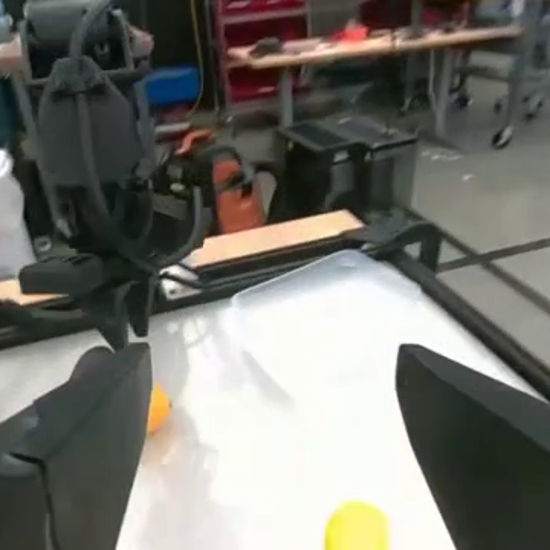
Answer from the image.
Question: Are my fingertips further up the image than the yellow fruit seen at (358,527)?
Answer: Yes.

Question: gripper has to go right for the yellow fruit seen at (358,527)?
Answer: yes

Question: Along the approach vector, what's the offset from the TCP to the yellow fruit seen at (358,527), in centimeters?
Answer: Around 16.9 centimeters to go.

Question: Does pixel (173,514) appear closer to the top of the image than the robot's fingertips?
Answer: No.

